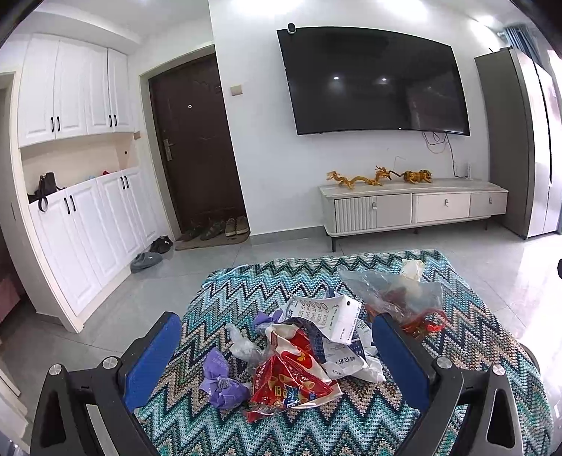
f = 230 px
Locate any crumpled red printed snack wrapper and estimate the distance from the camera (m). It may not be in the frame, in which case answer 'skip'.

(x=291, y=381), 0.20 meters

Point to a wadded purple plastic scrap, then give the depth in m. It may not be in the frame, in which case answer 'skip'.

(x=221, y=381), 0.23 meters

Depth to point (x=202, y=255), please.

1.89 meters

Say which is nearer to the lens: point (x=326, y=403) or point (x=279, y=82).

point (x=326, y=403)

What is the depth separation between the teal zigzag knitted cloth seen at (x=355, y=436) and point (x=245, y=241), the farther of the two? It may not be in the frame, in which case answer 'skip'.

1.81 meters

